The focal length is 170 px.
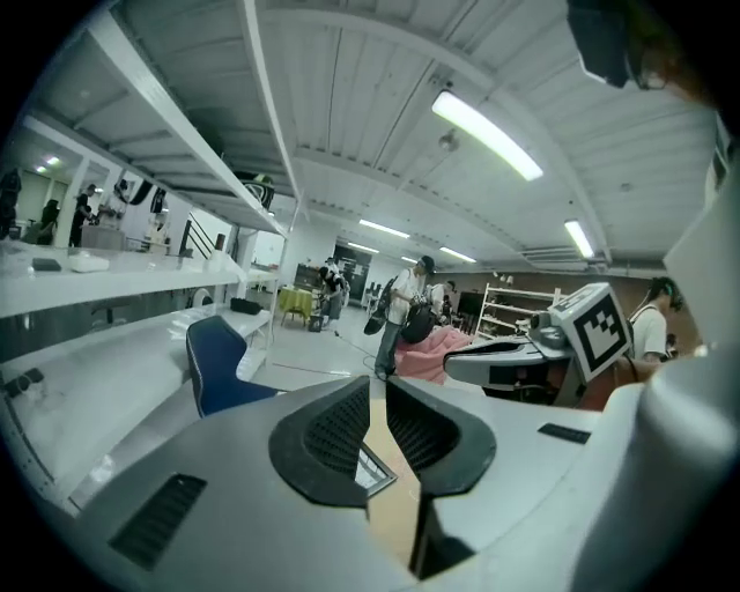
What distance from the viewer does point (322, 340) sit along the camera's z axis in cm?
308.1

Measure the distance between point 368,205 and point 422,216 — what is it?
1.26 meters

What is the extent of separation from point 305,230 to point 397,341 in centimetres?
452.2

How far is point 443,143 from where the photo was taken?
122.6 cm

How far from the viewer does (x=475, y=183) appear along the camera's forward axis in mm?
2062

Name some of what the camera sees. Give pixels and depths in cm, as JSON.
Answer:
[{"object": "blue chair", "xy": [220, 363], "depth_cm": 64.9}]

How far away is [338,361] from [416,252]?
394.4cm

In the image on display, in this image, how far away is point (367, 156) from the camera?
2141mm

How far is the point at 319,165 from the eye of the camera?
2279mm

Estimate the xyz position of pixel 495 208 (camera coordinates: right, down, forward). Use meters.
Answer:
(2.089, -1.455, 2.460)

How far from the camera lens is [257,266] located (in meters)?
4.68

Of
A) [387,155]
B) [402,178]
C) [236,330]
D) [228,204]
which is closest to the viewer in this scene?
[228,204]

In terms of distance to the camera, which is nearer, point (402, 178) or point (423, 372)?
point (423, 372)

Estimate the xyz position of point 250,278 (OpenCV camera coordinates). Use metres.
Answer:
(-0.804, -0.101, 1.002)

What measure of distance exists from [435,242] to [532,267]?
272.8 centimetres

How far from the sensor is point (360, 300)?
550.5 centimetres

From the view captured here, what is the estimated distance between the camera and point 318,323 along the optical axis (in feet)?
11.03

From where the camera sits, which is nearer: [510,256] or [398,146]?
[398,146]
